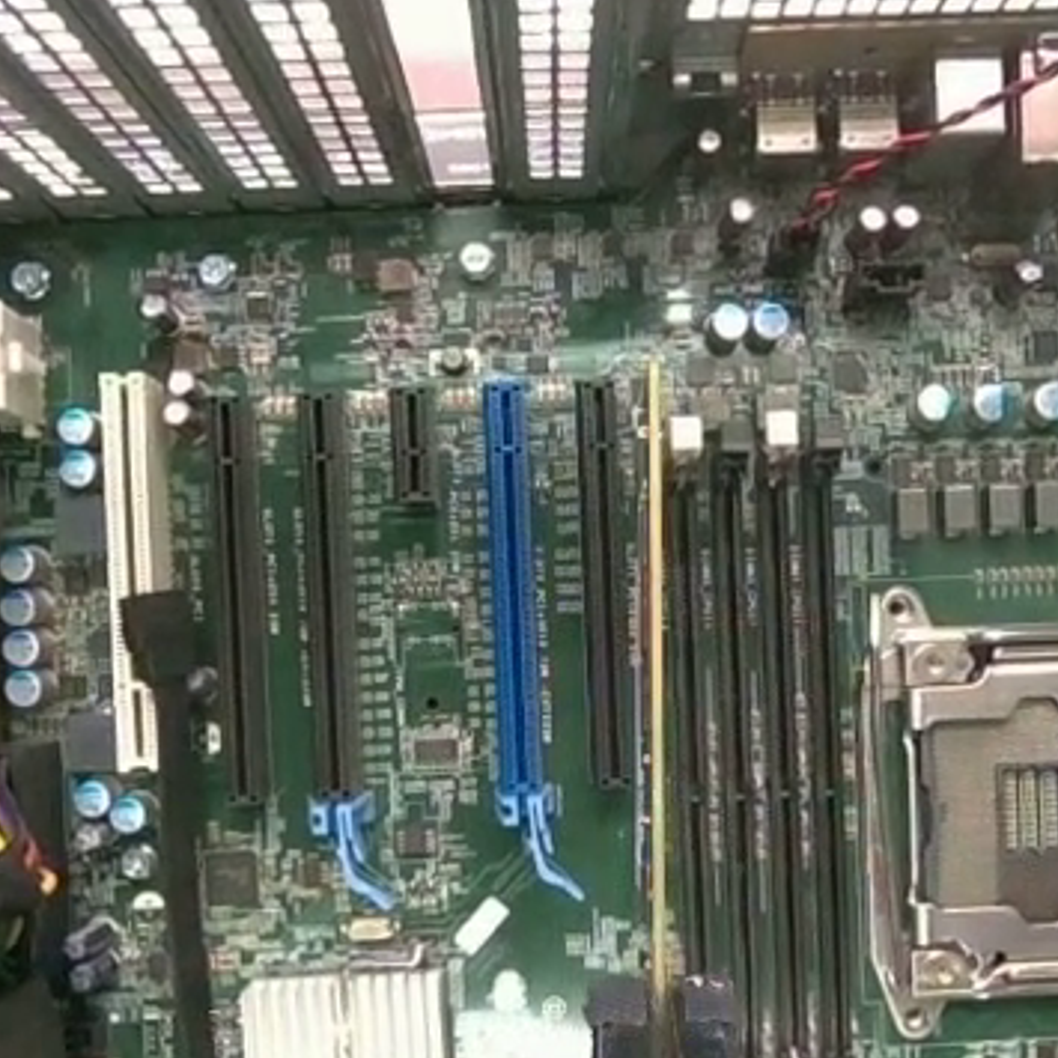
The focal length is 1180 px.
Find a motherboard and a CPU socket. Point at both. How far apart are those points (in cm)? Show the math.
Motherboard: at (692, 567), depth: about 26.6 cm
CPU socket: at (1023, 746), depth: about 26.7 cm
Gap in the image plane: about 8.6 cm
Depth gap = 26.7 - 26.6 = 0.1 cm
Total distance = sqrt(gap in the image plane^2 + depth gap^2) = sqrt(8.6^2 + 0.1^2) = 8.6 cm
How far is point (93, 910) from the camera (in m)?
0.267
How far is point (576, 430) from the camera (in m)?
0.261
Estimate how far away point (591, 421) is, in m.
0.258
